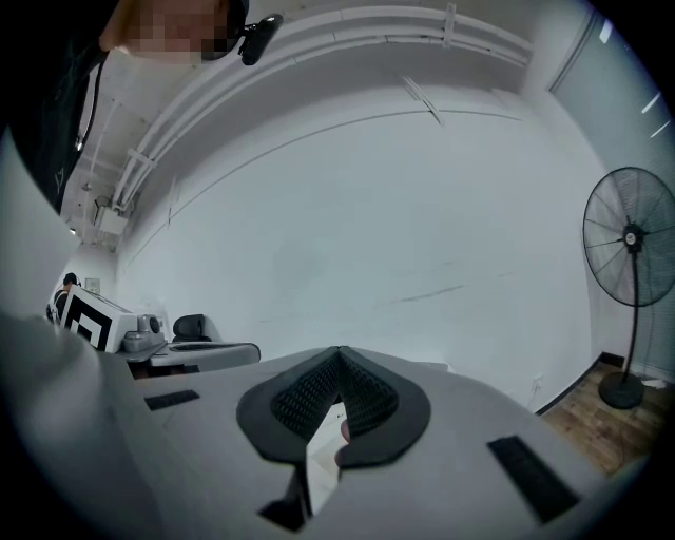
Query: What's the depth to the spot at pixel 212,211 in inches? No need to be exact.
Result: 39 in.
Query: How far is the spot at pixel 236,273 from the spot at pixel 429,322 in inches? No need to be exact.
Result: 42 in.
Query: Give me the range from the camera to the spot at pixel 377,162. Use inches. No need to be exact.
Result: 29 in.
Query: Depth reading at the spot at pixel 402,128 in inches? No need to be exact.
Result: 29 in.
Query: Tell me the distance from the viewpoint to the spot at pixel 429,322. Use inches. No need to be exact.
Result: 25 in.
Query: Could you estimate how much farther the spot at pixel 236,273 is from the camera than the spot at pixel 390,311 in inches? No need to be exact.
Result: 8 in.
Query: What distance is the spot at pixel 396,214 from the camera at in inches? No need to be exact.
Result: 28 in.
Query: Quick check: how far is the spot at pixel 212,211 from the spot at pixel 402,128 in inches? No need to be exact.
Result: 56 in.
